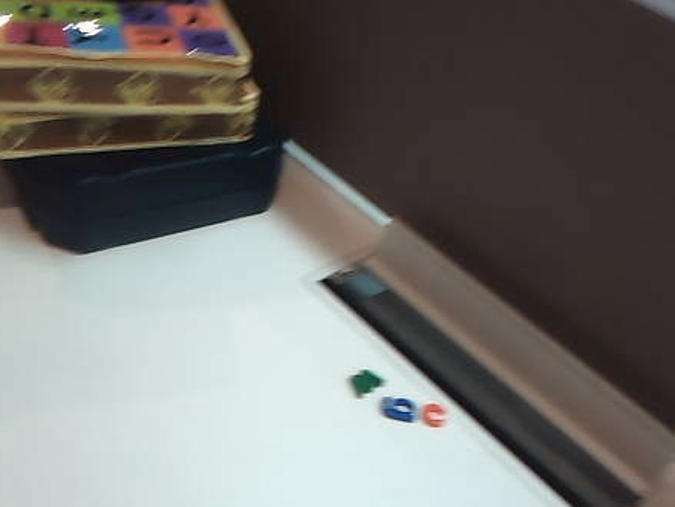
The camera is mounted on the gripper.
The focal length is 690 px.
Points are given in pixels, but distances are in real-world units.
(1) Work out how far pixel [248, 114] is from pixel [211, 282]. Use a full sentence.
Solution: The estimated distance from pixel [211, 282] to pixel [248, 114] is 0.180 metres.
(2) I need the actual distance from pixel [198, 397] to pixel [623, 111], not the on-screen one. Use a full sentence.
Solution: The distance separating pixel [198, 397] and pixel [623, 111] is roughly 0.434 metres.
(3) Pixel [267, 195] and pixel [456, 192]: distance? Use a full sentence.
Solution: Measured point to point, pixel [267, 195] and pixel [456, 192] are 0.215 metres apart.
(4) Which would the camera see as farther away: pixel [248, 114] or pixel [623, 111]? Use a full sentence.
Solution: As for pixel [248, 114] and pixel [623, 111], the farther away is pixel [248, 114].
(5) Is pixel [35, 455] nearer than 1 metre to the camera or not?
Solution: Yes.
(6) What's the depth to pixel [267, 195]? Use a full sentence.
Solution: In this image, the depth of pixel [267, 195] is roughly 0.804 metres.
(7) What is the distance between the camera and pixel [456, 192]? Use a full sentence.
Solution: The scene depth at pixel [456, 192] is 0.752 metres.
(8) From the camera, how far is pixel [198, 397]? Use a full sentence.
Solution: The range from the camera to pixel [198, 397] is 0.599 metres.
